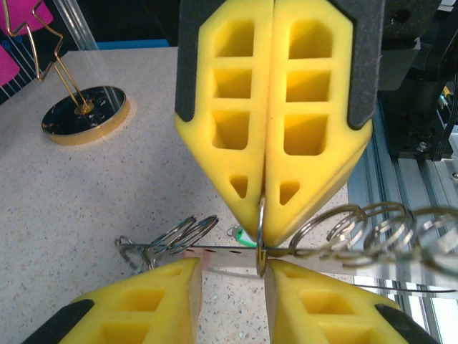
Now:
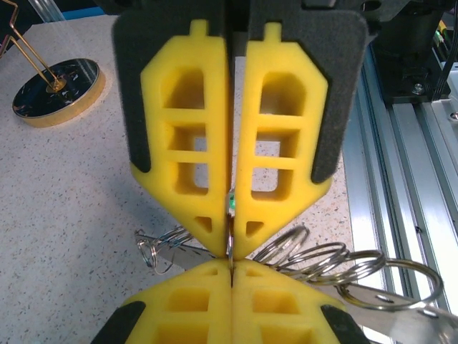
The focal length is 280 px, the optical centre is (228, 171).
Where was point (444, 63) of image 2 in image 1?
[446, 125]
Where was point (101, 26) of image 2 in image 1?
[131, 59]
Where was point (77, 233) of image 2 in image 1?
[87, 251]
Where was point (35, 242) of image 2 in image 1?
[45, 255]
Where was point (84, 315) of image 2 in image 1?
hidden
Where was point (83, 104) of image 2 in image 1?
[107, 128]
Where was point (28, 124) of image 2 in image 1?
[53, 141]
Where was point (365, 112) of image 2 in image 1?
[371, 163]
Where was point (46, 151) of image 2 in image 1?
[66, 168]
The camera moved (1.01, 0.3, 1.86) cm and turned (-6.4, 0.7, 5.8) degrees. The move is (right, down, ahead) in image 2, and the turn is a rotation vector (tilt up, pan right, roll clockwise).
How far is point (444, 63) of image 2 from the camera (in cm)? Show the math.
Same point in image 1: (446, 125)
Lens distortion: small
Corrected for the turn = (446, 125) rotated by (6.4, -0.7, -5.8) degrees = (439, 70)
Parallax in y = 70 − 63 = 7 px, too small to triangulate
Depth by eye ≈ 34.6 cm
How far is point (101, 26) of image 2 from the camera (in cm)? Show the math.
Same point in image 1: (131, 59)
Lens distortion: small
Corrected for the turn = (131, 59) rotated by (6.4, -0.7, -5.8) degrees = (109, 32)
Parallax in x = 109 − 101 = 8 px, too small to triangulate
Depth by eye ≈ 62.1 cm
